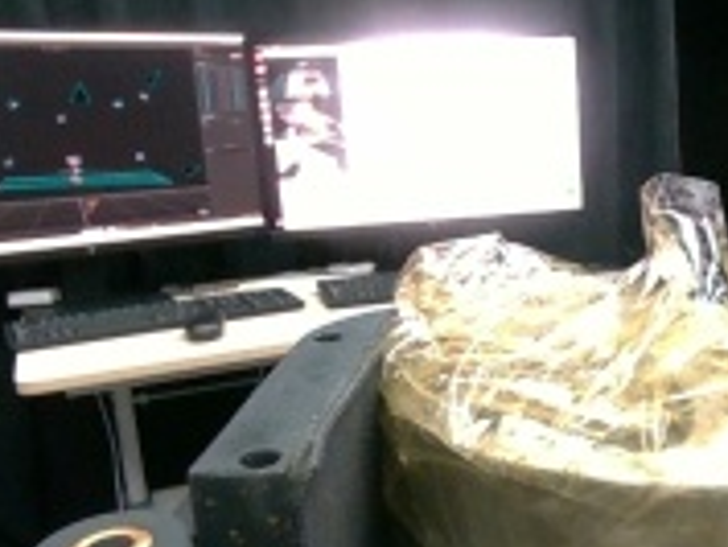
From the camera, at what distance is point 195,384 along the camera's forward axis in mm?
1447

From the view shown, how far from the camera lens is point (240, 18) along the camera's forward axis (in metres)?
2.60

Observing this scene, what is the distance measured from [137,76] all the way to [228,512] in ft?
5.33

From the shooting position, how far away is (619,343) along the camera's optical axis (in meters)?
0.08

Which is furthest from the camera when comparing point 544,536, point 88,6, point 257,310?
point 88,6

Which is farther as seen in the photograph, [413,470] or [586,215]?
[586,215]

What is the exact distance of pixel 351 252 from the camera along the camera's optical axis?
71.70 inches

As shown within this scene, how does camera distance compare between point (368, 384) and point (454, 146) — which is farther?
point (454, 146)

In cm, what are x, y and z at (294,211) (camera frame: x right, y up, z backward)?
(-11.5, 10.9, -168.5)

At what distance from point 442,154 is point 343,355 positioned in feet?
5.47

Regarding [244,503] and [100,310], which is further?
[100,310]

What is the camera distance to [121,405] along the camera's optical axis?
4.570 ft

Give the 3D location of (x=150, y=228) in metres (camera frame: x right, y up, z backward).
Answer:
(-0.346, 0.073, -1.626)

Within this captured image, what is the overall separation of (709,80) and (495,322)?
1.16 meters

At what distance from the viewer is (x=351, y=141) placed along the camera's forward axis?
1.70 m

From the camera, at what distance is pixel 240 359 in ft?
4.18

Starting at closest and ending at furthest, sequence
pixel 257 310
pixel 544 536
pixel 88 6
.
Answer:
pixel 544 536
pixel 257 310
pixel 88 6

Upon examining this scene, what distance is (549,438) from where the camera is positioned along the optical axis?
2.89 inches

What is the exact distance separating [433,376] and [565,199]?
5.750ft

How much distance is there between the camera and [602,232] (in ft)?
6.44

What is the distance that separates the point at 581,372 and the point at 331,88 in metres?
1.65

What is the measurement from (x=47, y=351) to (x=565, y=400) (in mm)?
1311

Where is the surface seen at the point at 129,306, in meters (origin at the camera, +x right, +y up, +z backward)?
(-0.354, -0.055, -1.514)
